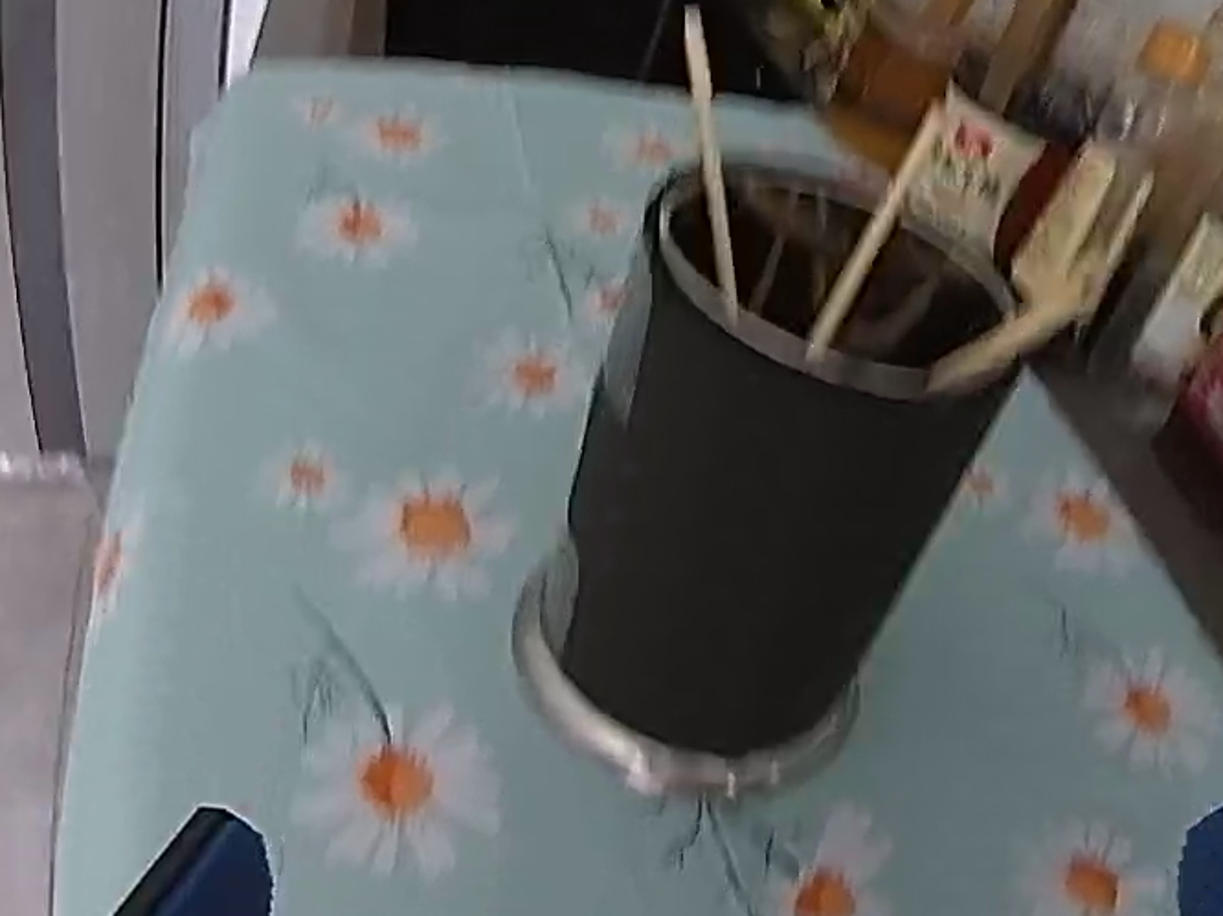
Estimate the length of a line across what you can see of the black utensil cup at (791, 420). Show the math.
Physical size ≈ 19.1 cm
Edge pixels: (673, 788), (865, 192)
Size in the image = √((865 − 673)² + (788 − 192)²) = 626 px
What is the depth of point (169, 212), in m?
1.191
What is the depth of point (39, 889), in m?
1.031
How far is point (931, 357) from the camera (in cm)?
32.5
